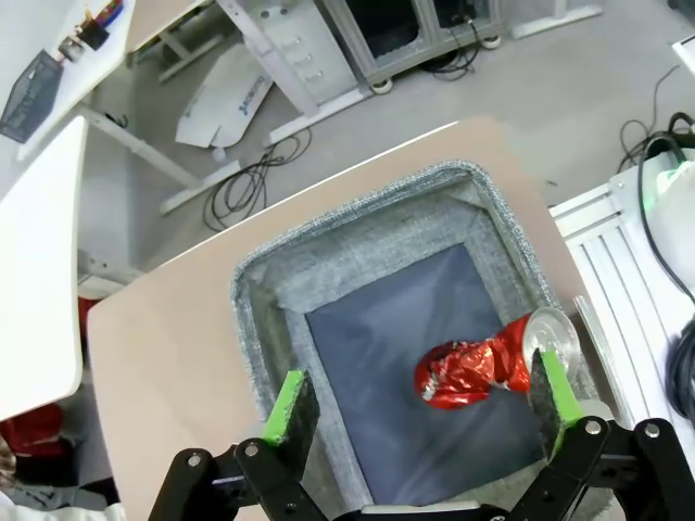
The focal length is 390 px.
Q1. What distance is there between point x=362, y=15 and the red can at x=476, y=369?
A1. approximately 123.9 cm

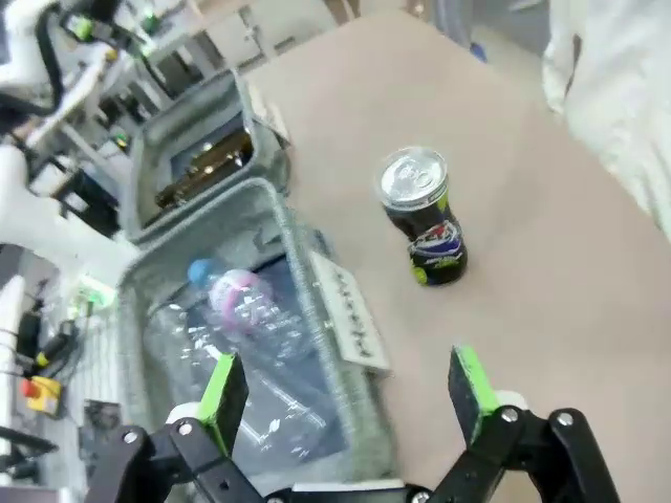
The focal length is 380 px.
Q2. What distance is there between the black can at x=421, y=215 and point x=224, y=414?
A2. approximately 19.2 cm

